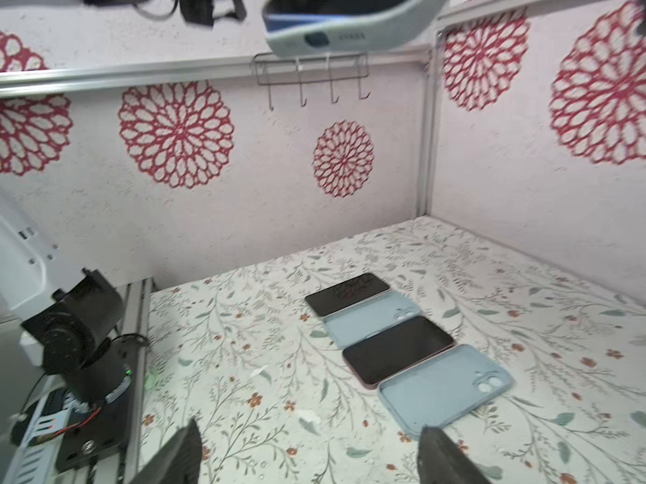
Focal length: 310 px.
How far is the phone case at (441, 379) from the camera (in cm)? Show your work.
Real span: about 7.8 cm
Endpoints: (430, 358), (461, 416)
Apparent span = sqrt((461 - 430)^2 + (416 - 358)^2) = 66 px
Depth = focal length * real span / apparent span = 310 * 7.8 / 66 = 36.6 cm
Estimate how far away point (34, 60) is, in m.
0.499
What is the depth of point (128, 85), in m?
0.557
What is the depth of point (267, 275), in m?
0.663
